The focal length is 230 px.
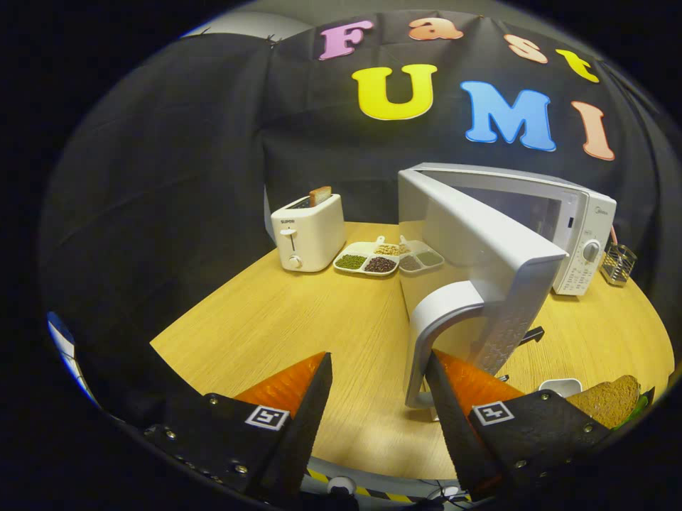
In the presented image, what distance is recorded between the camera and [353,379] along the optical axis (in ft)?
0.873

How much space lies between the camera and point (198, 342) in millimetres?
361

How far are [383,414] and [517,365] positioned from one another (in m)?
0.195

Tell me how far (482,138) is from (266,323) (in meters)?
0.882

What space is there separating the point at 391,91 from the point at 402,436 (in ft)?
3.419

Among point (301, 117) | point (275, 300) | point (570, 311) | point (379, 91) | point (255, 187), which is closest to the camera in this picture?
point (570, 311)

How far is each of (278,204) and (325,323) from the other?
82.0cm

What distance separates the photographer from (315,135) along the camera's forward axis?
82.7cm

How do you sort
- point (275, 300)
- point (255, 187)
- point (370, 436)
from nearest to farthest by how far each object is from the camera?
point (370, 436)
point (275, 300)
point (255, 187)

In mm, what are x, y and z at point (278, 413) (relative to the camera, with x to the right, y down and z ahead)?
(-28, 70, 69)

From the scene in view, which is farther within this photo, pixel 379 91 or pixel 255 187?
pixel 255 187

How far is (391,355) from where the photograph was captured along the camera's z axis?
293mm

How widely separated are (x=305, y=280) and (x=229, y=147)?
0.728m

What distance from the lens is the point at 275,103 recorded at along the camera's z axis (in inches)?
31.53

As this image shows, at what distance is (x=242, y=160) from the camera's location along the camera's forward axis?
33.48 inches

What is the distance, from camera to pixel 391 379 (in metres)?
0.254

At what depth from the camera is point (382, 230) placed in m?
0.765

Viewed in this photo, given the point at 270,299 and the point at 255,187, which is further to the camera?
the point at 255,187

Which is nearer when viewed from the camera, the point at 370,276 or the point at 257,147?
the point at 370,276

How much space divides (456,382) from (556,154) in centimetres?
91.2

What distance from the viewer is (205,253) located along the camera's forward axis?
2.611 feet

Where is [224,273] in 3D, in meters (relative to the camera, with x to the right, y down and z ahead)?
(-0.490, 0.080, 0.888)

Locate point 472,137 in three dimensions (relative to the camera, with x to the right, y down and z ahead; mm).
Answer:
(427, -478, 604)
